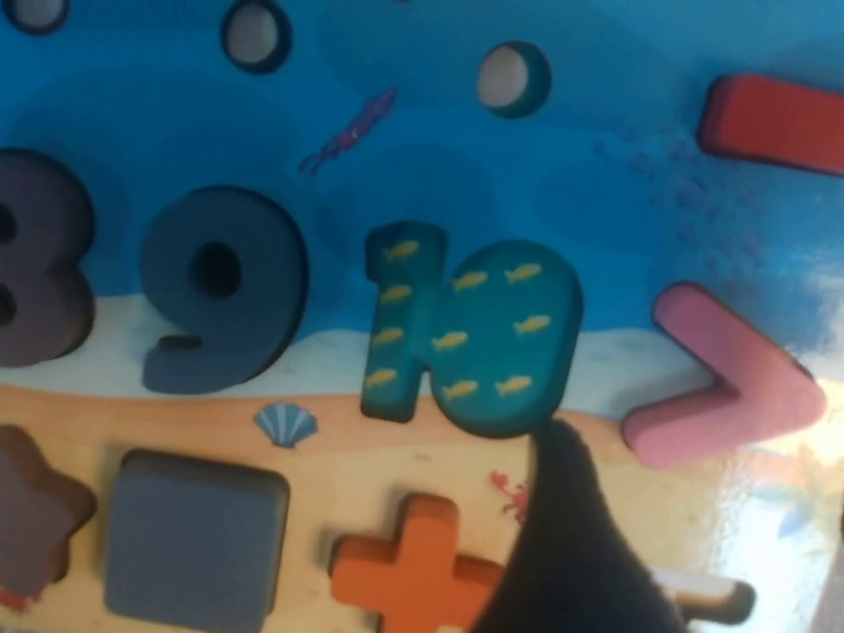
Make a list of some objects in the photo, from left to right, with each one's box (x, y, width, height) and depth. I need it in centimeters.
1. brown star block: [0, 426, 96, 183], 16.1 cm
2. wooden puzzle board: [0, 386, 844, 247], 15.9 cm
3. blue square block: [106, 450, 183, 183], 16.1 cm
4. blue wooden number nine: [141, 187, 168, 207], 15.0 cm
5. orange plus sign: [331, 495, 171, 138], 15.9 cm
6. blue wooden number nine: [361, 222, 222, 216], 15.3 cm
7. red rectangular block: [699, 74, 145, 101], 13.4 cm

